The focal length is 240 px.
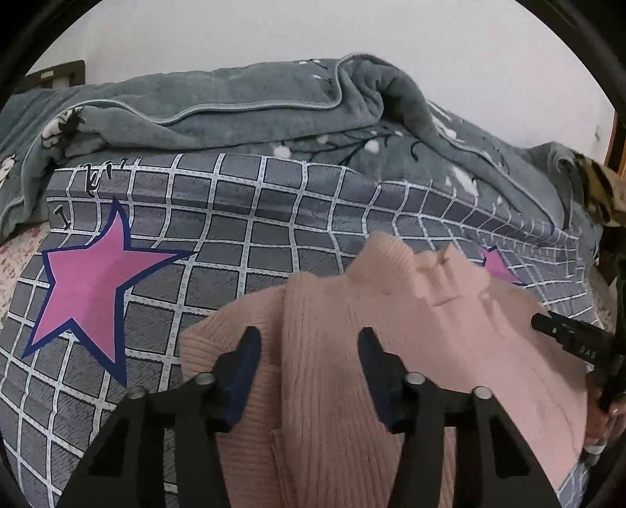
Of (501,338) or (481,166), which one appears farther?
(481,166)

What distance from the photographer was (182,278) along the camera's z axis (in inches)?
6.32

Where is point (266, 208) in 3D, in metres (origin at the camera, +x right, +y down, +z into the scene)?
(-0.042, -0.063, 0.229)

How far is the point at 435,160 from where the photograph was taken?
27.7cm

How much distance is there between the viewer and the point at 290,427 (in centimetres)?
8.8

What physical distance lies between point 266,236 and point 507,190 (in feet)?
1.367

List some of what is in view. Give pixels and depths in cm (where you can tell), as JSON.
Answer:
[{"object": "fuzzy grey fleece blanket", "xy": [274, 110], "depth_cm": 23.0}, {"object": "pink ribbed-knit sweater", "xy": [333, 352]}, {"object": "smooth printed cotton-like sheet", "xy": [235, 242], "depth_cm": 20.7}]

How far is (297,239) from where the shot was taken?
229mm

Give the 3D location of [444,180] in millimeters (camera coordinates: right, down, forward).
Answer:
(184, -125, 273)

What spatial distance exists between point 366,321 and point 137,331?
0.489 ft

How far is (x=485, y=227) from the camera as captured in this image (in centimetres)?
30.5

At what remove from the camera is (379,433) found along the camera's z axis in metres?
0.086

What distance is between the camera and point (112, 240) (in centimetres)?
17.3

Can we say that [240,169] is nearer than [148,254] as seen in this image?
No

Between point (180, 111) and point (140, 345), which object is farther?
point (180, 111)

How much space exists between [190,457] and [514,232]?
19.16 inches

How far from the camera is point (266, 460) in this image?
0.269 ft

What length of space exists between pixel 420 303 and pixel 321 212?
0.456ft
